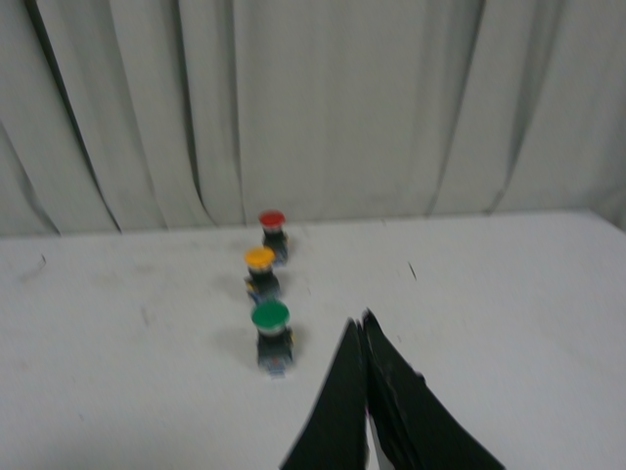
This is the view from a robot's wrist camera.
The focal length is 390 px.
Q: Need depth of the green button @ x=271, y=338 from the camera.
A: Approximately 39.4 cm
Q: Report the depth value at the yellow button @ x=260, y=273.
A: Approximately 48.7 cm
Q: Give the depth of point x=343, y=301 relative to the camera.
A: Approximately 52.6 cm
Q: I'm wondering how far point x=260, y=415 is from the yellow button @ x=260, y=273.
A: Approximately 16.9 cm
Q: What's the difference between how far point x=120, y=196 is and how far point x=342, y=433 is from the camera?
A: Approximately 58.8 cm
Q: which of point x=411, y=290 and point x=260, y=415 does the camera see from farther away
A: Point x=411, y=290
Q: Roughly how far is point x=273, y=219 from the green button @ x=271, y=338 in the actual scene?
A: Approximately 22.2 cm
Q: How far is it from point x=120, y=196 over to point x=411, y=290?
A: Approximately 49.4 cm
